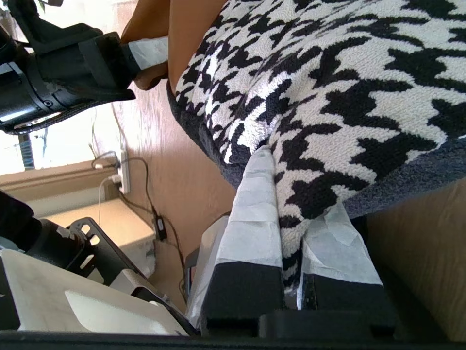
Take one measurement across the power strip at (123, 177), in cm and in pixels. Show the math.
True size ≈ 20.6 cm
Edge pixels: (121, 150), (125, 194)
Size in the image = sqrt((125 - 121)^2 + (194 - 150)^2) = 44 px
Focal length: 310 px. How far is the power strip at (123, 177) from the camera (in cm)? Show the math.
Distance from the camera = focal length * true size / size in the image = 310 * 20.6 / 44 = 145.1 cm
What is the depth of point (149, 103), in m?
1.185
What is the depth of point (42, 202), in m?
1.311
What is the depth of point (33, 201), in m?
1.287
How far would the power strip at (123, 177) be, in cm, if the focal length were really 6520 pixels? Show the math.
Distance from the camera = focal length * true size / size in the image = 6520 * 20.6 / 44 = 3052.5 cm
